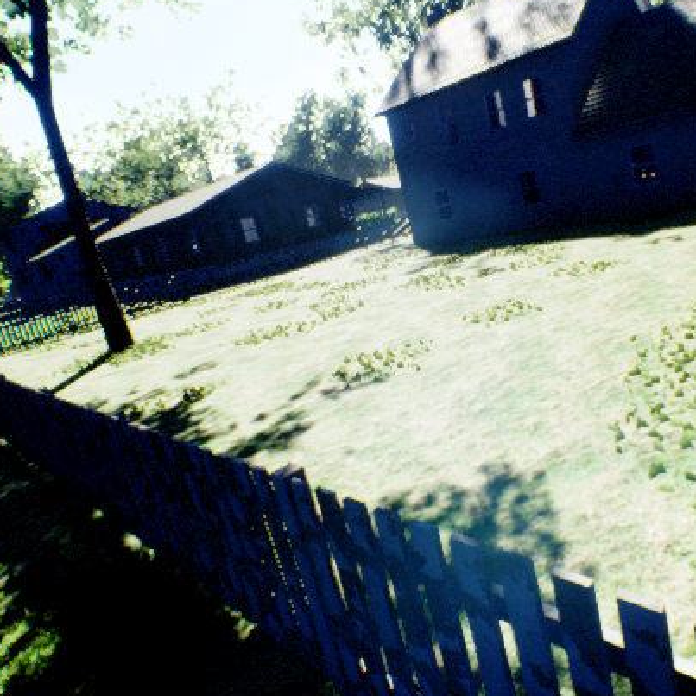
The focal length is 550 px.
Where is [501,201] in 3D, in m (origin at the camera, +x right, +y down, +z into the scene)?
(7.00, -6.66, 23.92)

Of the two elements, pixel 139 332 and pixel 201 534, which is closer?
pixel 201 534

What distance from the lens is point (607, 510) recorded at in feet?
12.4

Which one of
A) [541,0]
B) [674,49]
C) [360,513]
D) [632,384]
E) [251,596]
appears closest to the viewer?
[360,513]

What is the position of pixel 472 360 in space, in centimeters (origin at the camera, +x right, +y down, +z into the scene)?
(182, 17, 784)

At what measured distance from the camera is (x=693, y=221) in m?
14.6

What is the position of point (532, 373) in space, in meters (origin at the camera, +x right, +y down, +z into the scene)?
(2.32, 0.32, 6.67)

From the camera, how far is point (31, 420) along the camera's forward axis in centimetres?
752

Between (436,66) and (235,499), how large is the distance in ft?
89.6

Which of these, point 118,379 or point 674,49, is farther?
point 674,49

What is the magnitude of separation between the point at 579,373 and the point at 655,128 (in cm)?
1645

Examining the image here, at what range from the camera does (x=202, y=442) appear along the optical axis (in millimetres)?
7544

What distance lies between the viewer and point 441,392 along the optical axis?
22.7ft

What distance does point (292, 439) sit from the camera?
679cm

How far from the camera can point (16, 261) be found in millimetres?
64459

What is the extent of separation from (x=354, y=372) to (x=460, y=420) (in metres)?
3.10

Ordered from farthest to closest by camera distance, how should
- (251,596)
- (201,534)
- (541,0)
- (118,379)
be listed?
(541,0) → (118,379) → (201,534) → (251,596)

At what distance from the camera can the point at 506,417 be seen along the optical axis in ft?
18.7

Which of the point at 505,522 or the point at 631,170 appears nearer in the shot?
the point at 505,522

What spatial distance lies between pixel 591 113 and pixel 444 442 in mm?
19606

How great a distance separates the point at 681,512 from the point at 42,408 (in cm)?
641

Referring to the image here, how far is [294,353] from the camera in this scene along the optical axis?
1124 centimetres

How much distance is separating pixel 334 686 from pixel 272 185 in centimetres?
3669
